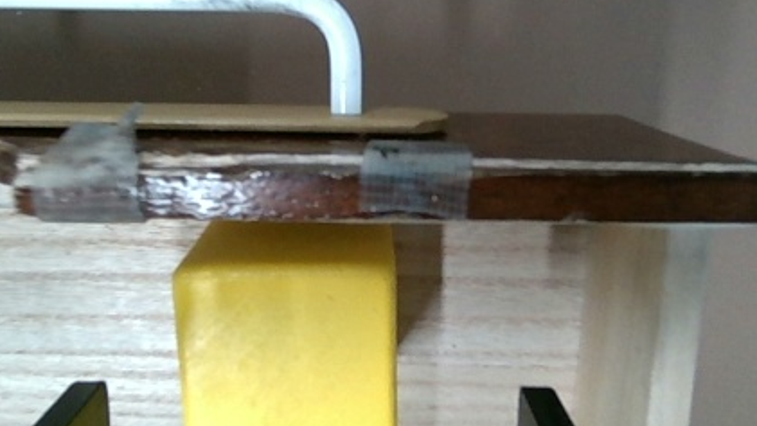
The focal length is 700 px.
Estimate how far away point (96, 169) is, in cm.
13.1
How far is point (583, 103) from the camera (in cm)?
31.3
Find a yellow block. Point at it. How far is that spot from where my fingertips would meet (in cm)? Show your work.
Where the fingertips would meet: at (319, 403), depth ≈ 16.4 cm
Yellow block: at (286, 308), depth ≈ 16.0 cm
Ahead = object depth − fingertip depth = 16.0 − 16.4 = -0.4 cm
Right of the fingertips ≈ -0.7 cm
Down from the fingertips ≈ -2.4 cm
Straight-line distance = √(ahead² + right² + down²) = √((-0.4)² + (-0.7)² + (-2.4)²) = 2.5 cm
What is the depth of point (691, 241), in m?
0.159
